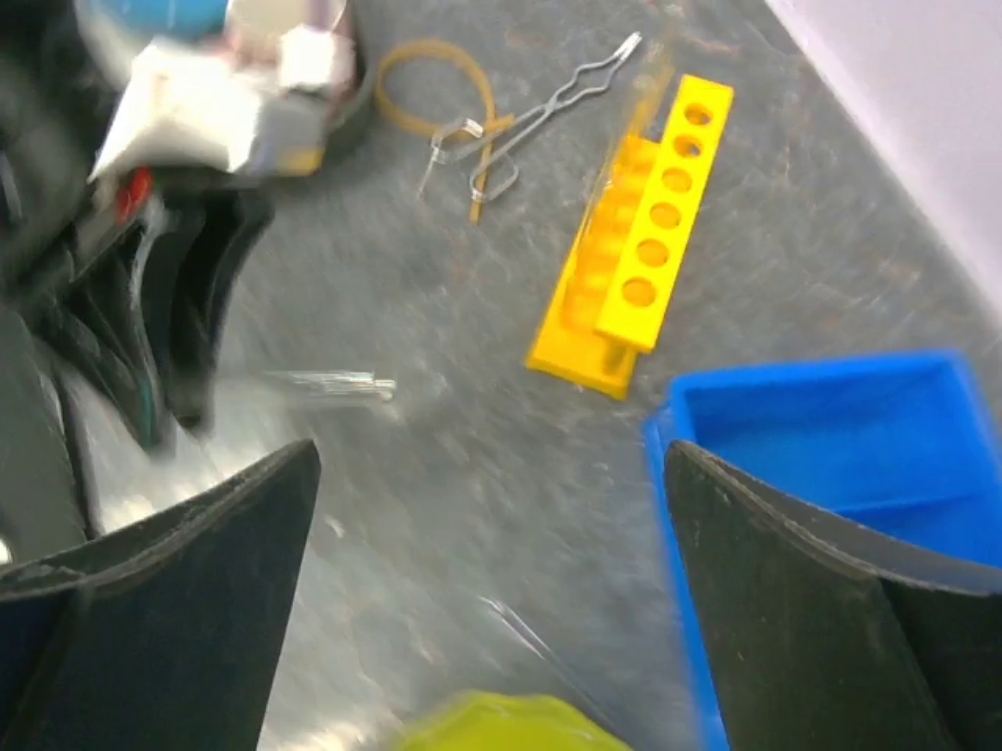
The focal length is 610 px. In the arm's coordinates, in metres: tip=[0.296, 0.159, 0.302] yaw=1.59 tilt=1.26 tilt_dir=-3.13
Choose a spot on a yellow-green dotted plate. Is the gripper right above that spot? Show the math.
Yellow-green dotted plate: pixel (501, 728)
Where the gripper would land: (481, 572)
Offset right in the image ~ 0.013 m
Offset up in the image ~ -0.092 m
Image right, in the arm's axes = (cos(yaw), sin(yaw)) = (cos(1.59), sin(1.59)) = (-0.019, 1.000)
Image up, in the arm's axes = (-sin(yaw), cos(yaw)) = (-1.000, -0.019)
Move = offset right * image right + offset up * image up = 0.013 * (-0.019, 1.000) + (-0.092) * (-1.000, -0.019) = (0.092, 0.015) m
Goal = tip + move = (0.296, 0.159) + (0.092, 0.015) = (0.388, 0.174) m
Length of the move = sqrt(0.092**2 + 0.015**2) = 0.093 m
Lined up (within 0.02 m)? 0.093 >= 0.02, so no
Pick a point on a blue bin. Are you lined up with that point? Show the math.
Blue bin: pixel (814, 424)
Where the gripper would land: (481, 572)
Offset right in the image ~ 0.249 m
Offset up in the image ~ 0.104 m
Image right, in the arm's axes = (cos(yaw), sin(yaw)) = (cos(1.59), sin(1.59)) = (-0.019, 1.000)
Image up, in the arm's axes = (-sin(yaw), cos(yaw)) = (-1.000, -0.019)
Move = offset right * image right + offset up * image up = 0.249 * (-0.019, 1.000) + 0.104 * (-1.000, -0.019) = (-0.109, 0.247) m
Goal = tip + move = (0.296, 0.159) + (-0.109, 0.247) = (0.187, 0.406) m
Length of the move = sqrt((-0.109)**2 + 0.247**2) = 0.270 m
Lined up (within 0.02 m)? 0.270 >= 0.02, so no
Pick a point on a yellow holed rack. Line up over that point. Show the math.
Yellow holed rack: pixel (650, 235)
Where the gripper would land: (481, 572)
Offset right in the image ~ 0.110 m
Offset up in the image ~ 0.204 m
Image right, in the arm's axes = (cos(yaw), sin(yaw)) = (cos(1.59), sin(1.59)) = (-0.019, 1.000)
Image up, in the arm's axes = (-sin(yaw), cos(yaw)) = (-1.000, -0.019)
Move = offset right * image right + offset up * image up = 0.110 * (-0.019, 1.000) + 0.204 * (-1.000, -0.019) = (-0.206, 0.106) m
Goal = tip + move = (0.296, 0.159) + (-0.206, 0.106) = (0.090, 0.265) m
Length of the move = sqrt((-0.206)**2 + 0.106**2) = 0.232 m
Lined up before the move (within 0.02 m)? 0.232 >= 0.02, so no
